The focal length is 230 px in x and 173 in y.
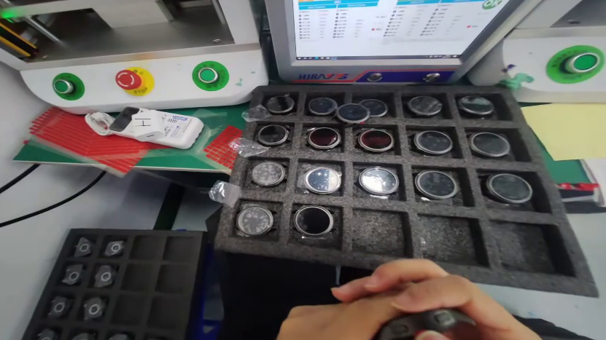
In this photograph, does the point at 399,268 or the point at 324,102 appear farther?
the point at 324,102

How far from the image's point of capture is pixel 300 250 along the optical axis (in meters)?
0.267

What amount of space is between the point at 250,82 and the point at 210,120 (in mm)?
108

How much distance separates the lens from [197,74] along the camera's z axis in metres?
0.324

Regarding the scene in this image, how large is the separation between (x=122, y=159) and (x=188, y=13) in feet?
1.128

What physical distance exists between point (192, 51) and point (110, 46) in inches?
7.07

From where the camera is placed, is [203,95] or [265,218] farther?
[203,95]

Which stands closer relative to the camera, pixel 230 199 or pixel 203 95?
pixel 230 199

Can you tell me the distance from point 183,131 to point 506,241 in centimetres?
43.5

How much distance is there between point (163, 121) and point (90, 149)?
15.8 centimetres

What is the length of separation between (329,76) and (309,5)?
133 mm

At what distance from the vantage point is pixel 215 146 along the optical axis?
13.96 inches

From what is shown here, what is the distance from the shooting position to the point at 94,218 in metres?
0.590

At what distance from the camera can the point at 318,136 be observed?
32.1 centimetres

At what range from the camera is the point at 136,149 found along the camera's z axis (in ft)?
1.178

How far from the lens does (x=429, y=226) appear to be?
29.0 cm

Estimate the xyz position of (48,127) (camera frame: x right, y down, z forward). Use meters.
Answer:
(-0.477, -0.102, 0.375)

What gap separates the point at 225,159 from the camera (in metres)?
0.346

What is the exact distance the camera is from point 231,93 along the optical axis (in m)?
0.345

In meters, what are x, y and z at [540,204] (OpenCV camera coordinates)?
(0.255, 0.048, 0.295)

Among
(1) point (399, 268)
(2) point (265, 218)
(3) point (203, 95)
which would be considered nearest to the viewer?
(1) point (399, 268)

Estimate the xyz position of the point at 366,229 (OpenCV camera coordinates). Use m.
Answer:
(0.071, 0.089, 0.289)

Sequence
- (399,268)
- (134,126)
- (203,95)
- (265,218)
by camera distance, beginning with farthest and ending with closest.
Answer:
(203,95) > (134,126) > (265,218) > (399,268)
